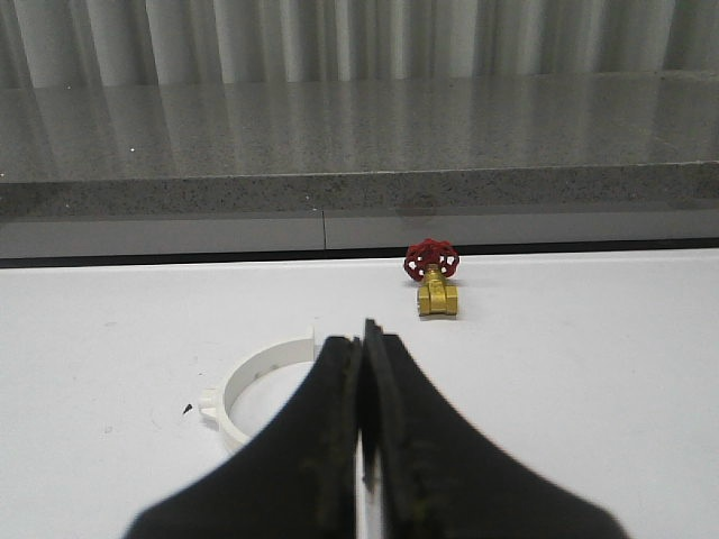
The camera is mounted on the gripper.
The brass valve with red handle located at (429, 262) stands 1.6 in high.
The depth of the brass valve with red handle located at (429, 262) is 20.4 in.
